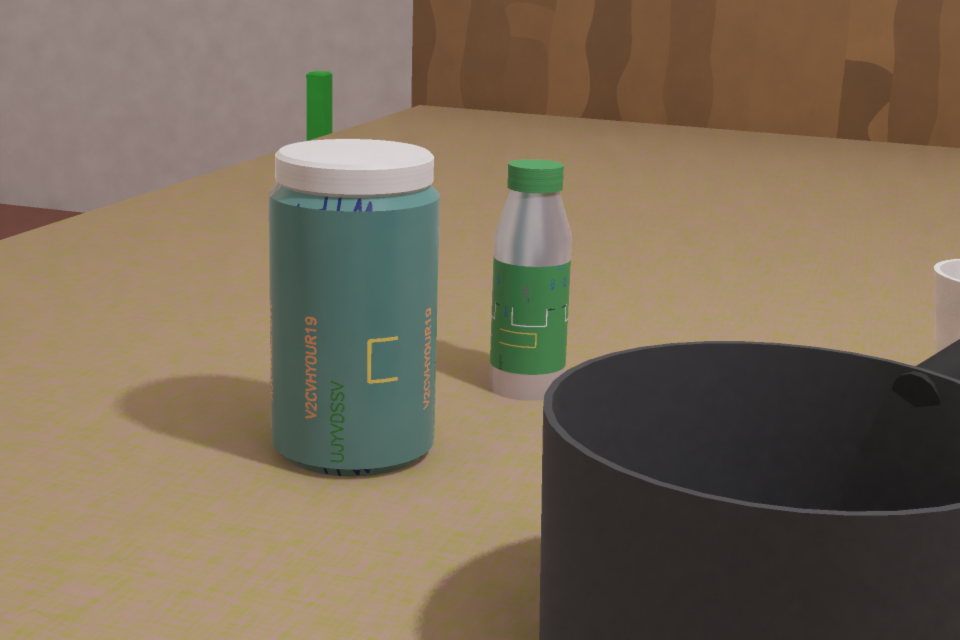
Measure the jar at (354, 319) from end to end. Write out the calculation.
True span ≈ 15.9 cm
Edges: (354, 139), (354, 475)
Span in pixels = 475 - 139 = 336 px
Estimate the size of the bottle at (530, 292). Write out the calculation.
True span ≈ 13.1 cm
Edges: (526, 400), (536, 159)
Span in pixels = sqrt((536 - 526)^2 + (400 - 159)^2) = 241 px
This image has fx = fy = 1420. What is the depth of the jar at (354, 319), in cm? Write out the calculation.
Distance from the camera = focal length * true span / span in pixels = 1420 * 15.9 / 336 = 67.2 cm
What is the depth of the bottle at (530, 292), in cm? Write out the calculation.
Distance from the camera = focal length * true span / span in pixels = 1420 * 13.1 / 241 = 77.2 cm
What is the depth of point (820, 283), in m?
1.05
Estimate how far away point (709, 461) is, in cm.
58.3
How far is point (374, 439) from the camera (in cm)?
66.1
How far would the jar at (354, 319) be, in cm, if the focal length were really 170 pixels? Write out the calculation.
Distance from the camera = focal length * true span / span in pixels = 170 * 15.9 / 336 = 8.0 cm
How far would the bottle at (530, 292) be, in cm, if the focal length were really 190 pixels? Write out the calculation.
Distance from the camera = focal length * true span / span in pixels = 190 * 13.1 / 241 = 10.3 cm
